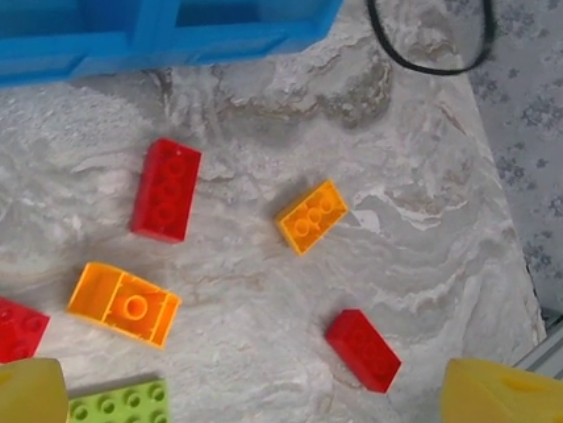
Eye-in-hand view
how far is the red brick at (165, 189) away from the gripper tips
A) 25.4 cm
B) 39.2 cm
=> A
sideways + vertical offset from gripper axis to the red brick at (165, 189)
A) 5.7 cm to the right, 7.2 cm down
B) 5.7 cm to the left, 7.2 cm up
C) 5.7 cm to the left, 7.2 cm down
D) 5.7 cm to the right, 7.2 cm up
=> C
